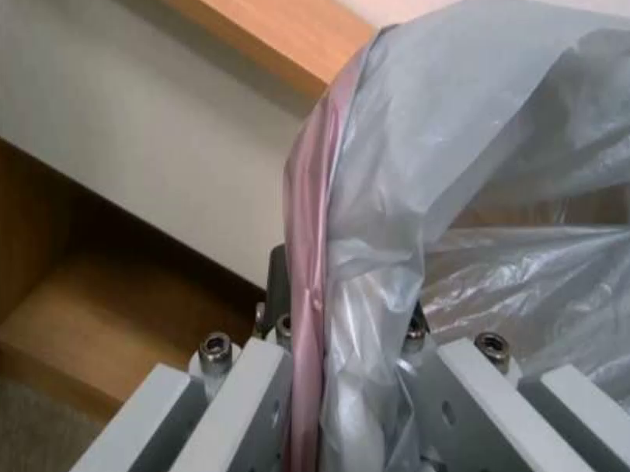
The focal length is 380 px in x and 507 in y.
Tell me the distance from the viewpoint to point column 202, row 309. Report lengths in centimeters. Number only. 60.1
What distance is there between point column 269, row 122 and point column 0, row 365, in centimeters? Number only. 43.6
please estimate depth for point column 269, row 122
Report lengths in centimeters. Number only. 28.8
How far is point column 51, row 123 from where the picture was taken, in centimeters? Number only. 31.5
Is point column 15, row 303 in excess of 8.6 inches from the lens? Yep
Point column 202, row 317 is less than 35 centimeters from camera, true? Nope
